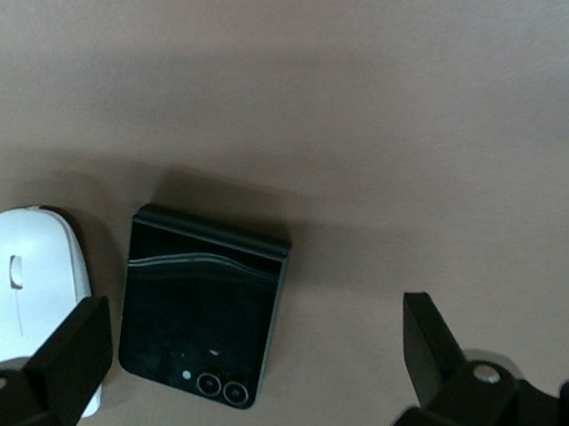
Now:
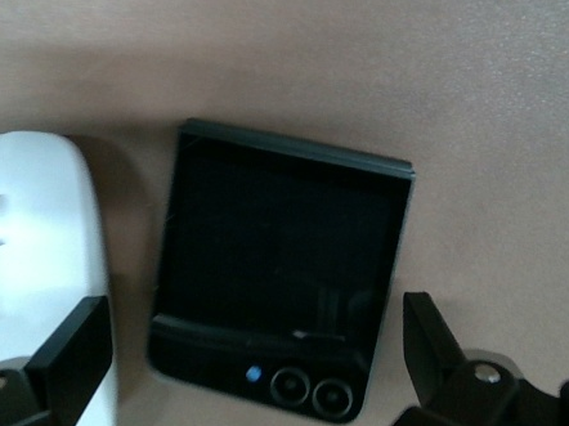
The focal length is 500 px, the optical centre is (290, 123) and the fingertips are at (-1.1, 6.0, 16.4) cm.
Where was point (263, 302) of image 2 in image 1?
[190, 331]
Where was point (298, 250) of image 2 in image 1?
[211, 300]
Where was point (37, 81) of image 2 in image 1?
[39, 170]
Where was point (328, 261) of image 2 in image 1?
[231, 308]
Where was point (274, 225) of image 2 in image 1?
[197, 284]
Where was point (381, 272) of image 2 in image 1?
[264, 318]
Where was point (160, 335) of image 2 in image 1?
[125, 348]
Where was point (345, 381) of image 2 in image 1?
[242, 384]
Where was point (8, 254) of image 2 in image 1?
[25, 294]
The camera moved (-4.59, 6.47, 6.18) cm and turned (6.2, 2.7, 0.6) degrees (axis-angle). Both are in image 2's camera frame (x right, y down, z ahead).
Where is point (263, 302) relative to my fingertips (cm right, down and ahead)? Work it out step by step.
Match in image 1: (190, 331)
Lens distortion: small
With the camera's turn undone = (190, 331) rotated by (-6.2, -2.7, -0.6) degrees = (162, 402)
Shift in x = 162 - 263 = -101 px
Pixels from centre = 162 - 290 = -128 px
Depth = (focal length · move right - pixels from centre · move ahead) / shift = (500 · (-4.59) - (-128) · 6.18) / (-101) = (-2295 - (-791.04)) / (-101) = -1503.96 / (-101) = 14.9 cm
Right of the camera = (x - centre x) · depth / focal length = (263 - 290) · 14.9 / 500 = -0.8 cm
Down from the camera = (y - centre y) · depth / focal length = (302 - 123) · 14.9 / 500 = 5.3 cm
Offset = (right, down, depth) - fingertips = (-0.8, 5.3, 14.9) - (-1.1, 6.0, 16.4) = (0.3, -0.7, -1.5) cm
Would closing now pinch that exact spot? yes
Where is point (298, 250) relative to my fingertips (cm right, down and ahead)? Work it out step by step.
Match in image 1: (211, 300)
Lens distortion: small
With the camera's turn undone = (211, 300) rotated by (-6.2, -2.7, -0.6) degrees = (185, 366)
Shift in y = 366 - 250 = 116 px
Pixels from centre = 366 - 123 = 243 px
Depth = (focal length · move down - pixels from centre · move ahead) / shift = (500 · 6.47 - 243 · 6.18) / 116 = (3235 - 1501.74) / 116 = 1733.26 / 116 = 14.9 cm
Right of the camera = (x - centre x) · depth / focal length = (298 - 290) · 14.9 / 500 = 0.2 cm
Down from the camera = (y - centre y) · depth / focal length = (250 - 123) · 14.9 / 500 = 3.8 cm
Offset = (right, down, depth) - fingertips = (0.2, 3.8, 14.9) - (-1.1, 6.0, 16.4) = (1.3, -2.2, -1.5) cm
Would closing now pinch that exact spot? no
